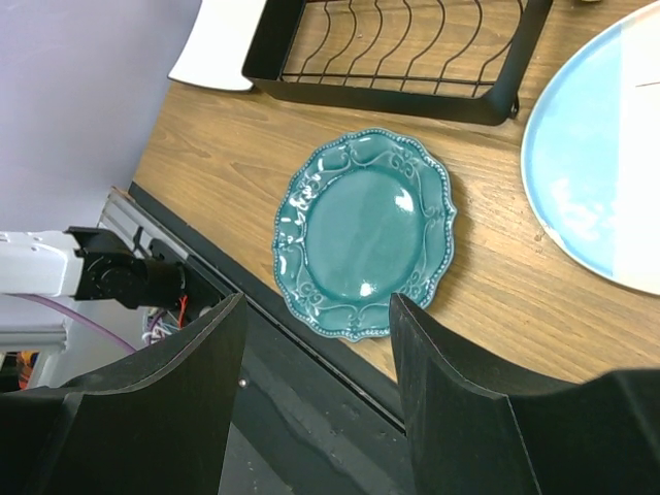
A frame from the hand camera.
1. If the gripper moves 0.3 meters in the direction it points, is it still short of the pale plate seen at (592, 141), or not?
no
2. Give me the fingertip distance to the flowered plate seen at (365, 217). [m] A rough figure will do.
0.26 meters in a straight line.
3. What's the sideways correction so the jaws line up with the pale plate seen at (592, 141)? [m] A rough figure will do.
0.20 meters to the right or so.
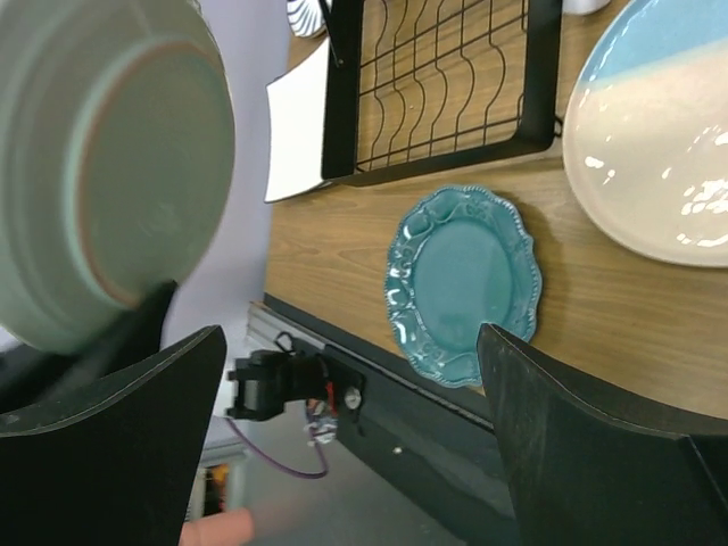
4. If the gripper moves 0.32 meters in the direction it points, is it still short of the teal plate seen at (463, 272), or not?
no
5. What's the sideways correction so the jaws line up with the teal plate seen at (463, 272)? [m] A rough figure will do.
0.11 meters to the right or so.
